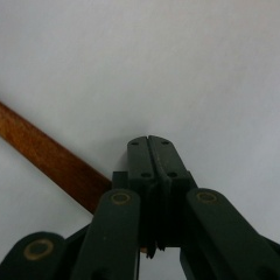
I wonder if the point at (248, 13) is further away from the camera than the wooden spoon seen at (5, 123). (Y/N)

Y.

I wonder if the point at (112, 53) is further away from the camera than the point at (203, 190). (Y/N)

Y.

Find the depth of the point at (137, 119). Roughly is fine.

11 cm.

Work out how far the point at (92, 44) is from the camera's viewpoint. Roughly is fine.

10 cm.

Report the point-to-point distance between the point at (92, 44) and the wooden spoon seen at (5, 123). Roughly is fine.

5 cm.

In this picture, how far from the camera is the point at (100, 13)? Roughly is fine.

10 cm.

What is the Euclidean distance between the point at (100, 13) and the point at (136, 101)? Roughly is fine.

4 cm.

